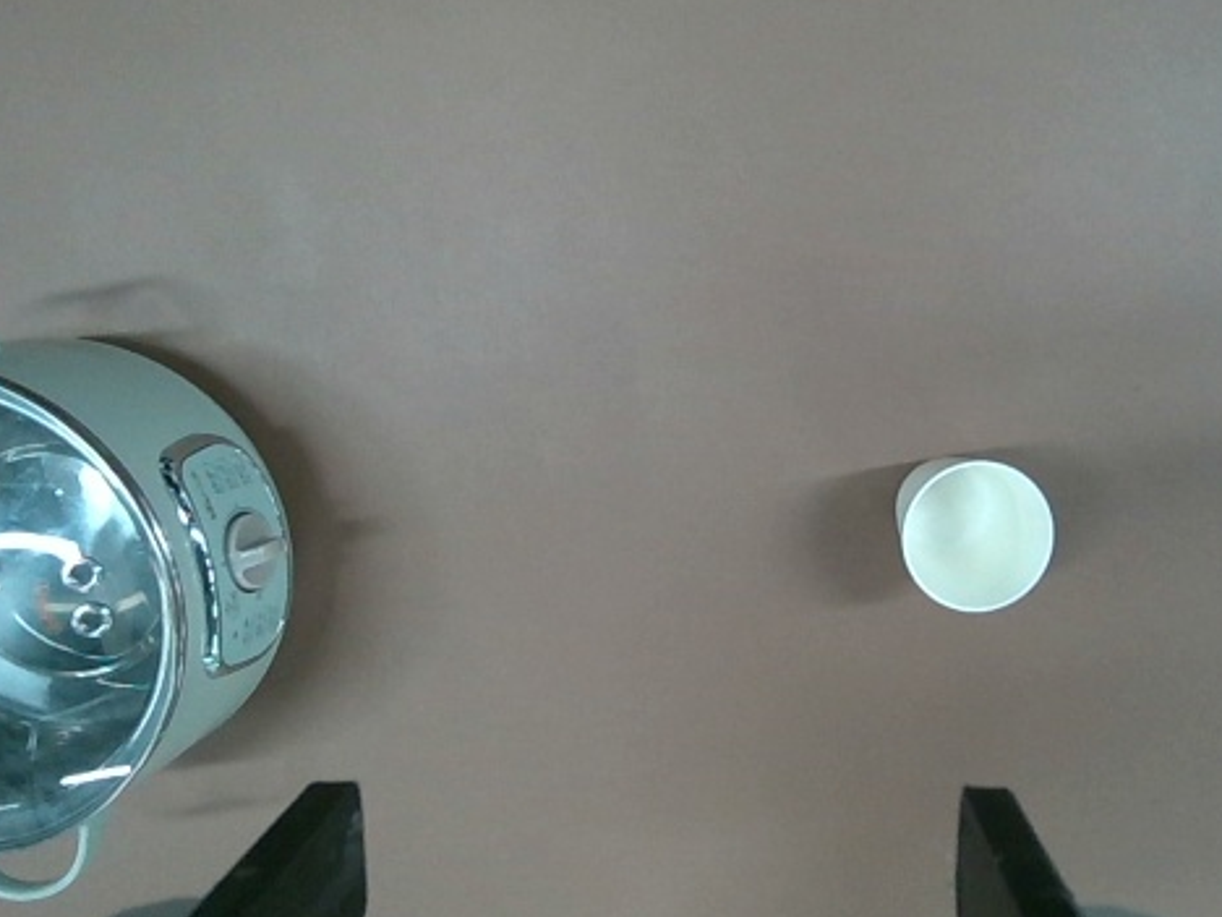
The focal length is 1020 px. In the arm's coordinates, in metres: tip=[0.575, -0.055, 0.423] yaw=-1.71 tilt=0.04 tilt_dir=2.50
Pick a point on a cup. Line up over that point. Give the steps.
Cup: at (972, 518)
Spot straight below the gripper: (719, 478)
Gap right in the picture ≈ 0.144 m
Gap up in the picture ≈ -0.025 m
Picture right, in the arm's axes = (cos(yaw), sin(yaw)) = (cos(-1.71), sin(-1.71)) = (-0.139, -0.990)
Picture up, in the arm's axes = (-sin(yaw), cos(yaw)) = (0.990, -0.139)
Move = gap right × picture right + gap up × picture up = 0.144 × (-0.139, -0.990) + (-0.025) × (0.990, -0.139) = (-0.045, -0.139) m
New position = tip + move = (0.575, -0.055) + (-0.045, -0.139) = (0.530, -0.194) m
Length of the move = √((-0.045)² + (-0.139)²) = 0.146 m
Already lined up (within 0.02 m)? 0.146 ≥ 0.02, so no
